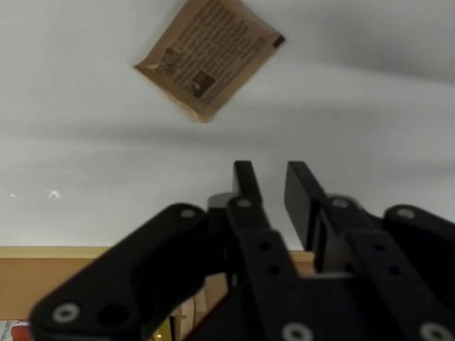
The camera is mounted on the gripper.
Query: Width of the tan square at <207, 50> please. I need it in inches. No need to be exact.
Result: 2 inches
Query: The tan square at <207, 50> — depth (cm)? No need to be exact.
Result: 19 centimetres
